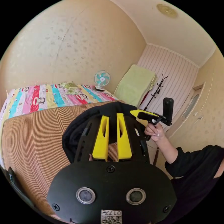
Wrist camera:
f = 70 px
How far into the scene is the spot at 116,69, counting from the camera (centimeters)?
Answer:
205.0 centimeters from the camera.
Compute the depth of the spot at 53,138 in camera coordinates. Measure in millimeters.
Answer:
411 millimeters.
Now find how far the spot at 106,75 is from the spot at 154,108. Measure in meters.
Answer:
Roughly 2.166 meters.
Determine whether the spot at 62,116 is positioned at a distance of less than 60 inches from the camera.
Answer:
Yep.
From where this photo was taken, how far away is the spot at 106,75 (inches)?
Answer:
Roughly 61.7 inches from the viewpoint.
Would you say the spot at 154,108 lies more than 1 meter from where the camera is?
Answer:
Yep.
